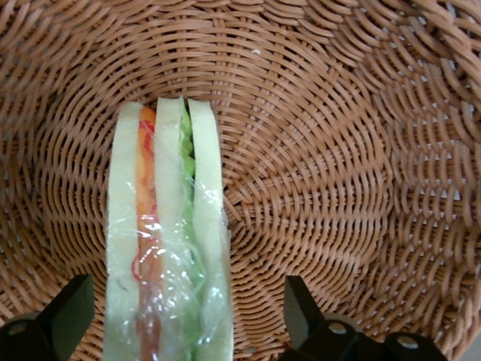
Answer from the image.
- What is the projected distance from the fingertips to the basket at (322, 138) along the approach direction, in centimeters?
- 2.5 centimeters
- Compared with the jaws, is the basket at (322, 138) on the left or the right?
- right
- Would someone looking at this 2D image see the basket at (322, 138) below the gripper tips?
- no
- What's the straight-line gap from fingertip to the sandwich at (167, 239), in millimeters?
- 44 millimeters
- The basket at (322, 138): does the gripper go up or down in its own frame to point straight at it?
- up
